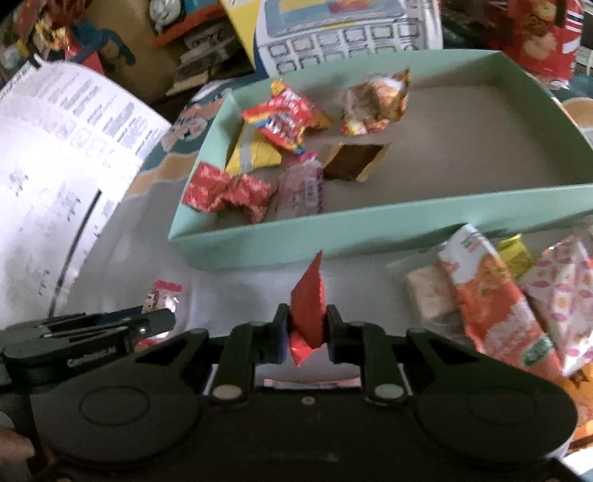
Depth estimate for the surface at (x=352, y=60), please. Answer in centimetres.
28.5 cm

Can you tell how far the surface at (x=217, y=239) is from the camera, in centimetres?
20.2 cm

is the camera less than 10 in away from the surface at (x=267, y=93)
nope

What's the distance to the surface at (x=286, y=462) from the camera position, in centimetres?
3.7 cm

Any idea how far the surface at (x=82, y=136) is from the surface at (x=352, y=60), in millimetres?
478 mm

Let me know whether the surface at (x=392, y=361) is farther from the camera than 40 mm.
yep

